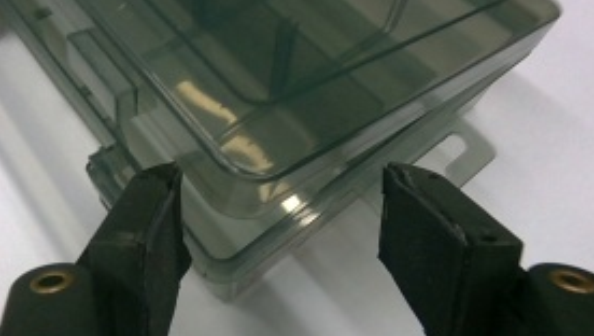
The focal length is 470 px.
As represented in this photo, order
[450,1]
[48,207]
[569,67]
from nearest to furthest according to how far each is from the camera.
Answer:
[48,207], [450,1], [569,67]

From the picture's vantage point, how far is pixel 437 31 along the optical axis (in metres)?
0.186

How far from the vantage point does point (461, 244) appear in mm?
72

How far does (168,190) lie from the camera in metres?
0.083

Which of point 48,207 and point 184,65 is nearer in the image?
point 48,207

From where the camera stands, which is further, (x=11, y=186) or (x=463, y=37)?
(x=463, y=37)

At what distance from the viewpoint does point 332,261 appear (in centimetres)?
15.1

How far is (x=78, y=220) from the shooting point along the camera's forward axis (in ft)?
0.479

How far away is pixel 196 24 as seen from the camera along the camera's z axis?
19.1 centimetres

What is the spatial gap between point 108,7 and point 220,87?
65 mm

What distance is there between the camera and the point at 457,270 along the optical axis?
0.073 metres

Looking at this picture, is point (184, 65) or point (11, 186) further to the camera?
point (184, 65)

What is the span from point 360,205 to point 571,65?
0.118 meters

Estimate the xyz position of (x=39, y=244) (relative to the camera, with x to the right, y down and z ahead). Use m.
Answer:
(-0.082, 0.024, 0.141)

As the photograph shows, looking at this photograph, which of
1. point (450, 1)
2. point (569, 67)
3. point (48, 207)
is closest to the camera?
point (48, 207)

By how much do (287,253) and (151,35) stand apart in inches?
4.13

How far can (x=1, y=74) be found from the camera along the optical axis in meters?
0.171

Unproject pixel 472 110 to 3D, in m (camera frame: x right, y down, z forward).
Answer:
(0.067, -0.022, 0.190)

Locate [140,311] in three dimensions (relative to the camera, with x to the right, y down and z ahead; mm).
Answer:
(-23, 21, 67)

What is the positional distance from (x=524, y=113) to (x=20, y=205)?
7.43 inches

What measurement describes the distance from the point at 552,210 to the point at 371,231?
0.214 ft

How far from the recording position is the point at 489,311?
0.073 metres

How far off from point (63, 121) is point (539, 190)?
0.569ft
